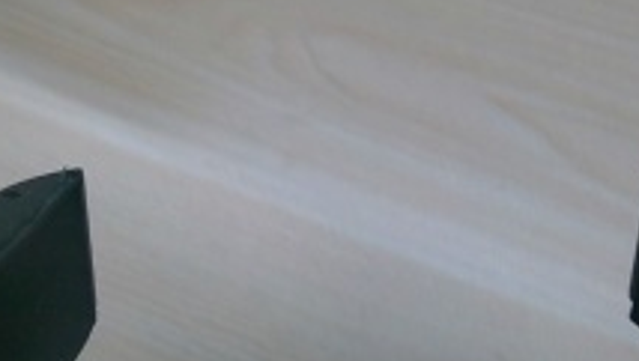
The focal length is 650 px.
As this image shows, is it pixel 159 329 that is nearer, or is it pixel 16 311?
pixel 16 311

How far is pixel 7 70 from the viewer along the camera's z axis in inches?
8.70

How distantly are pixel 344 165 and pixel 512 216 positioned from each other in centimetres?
5.5

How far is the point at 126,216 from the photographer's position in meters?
0.20

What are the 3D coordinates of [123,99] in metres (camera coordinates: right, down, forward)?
(-0.066, -0.027, 0.218)

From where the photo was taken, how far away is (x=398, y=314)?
18.7 centimetres

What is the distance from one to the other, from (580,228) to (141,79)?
15.3cm

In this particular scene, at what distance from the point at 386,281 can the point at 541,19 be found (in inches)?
5.04

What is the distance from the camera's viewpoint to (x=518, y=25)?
0.813 ft

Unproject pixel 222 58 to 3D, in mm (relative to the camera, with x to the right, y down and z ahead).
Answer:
(-35, -44, 230)

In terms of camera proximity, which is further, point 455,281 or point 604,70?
point 604,70

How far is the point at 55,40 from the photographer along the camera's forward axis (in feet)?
0.75

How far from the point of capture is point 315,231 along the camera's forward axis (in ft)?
0.65

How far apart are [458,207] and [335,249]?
42mm

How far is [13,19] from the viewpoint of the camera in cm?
23.2

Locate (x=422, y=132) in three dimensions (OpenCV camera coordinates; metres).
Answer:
(0.035, -0.016, 0.220)

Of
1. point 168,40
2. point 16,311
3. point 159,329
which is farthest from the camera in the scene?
point 168,40

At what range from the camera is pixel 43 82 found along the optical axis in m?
0.22

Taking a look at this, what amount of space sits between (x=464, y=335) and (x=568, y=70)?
0.366 ft

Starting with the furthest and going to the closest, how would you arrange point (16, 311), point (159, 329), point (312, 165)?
point (312, 165), point (159, 329), point (16, 311)

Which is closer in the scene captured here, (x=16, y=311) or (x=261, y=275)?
(x=16, y=311)

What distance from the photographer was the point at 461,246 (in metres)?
0.20
